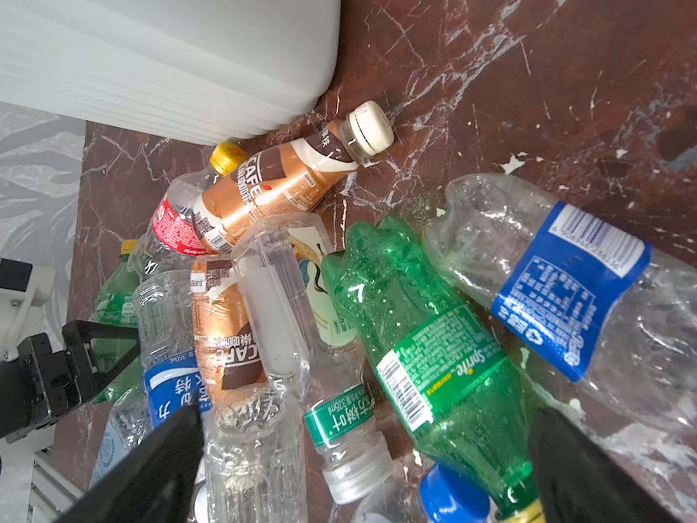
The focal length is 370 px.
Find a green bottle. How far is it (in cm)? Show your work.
Location: (446, 374)
Edge pixels: (397, 412), (501, 350)
Apparent span = √((501 - 397)² + (412 - 350)²) = 121 px
True span ≈ 5.6 cm
Depth = focal length × true span / apparent span = 370 × 5.6 / 121 = 17.1 cm
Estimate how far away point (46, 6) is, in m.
0.160
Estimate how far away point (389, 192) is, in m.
0.264
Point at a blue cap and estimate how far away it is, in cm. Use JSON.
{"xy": [454, 501], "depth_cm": 17.2}
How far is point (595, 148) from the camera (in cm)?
19.2
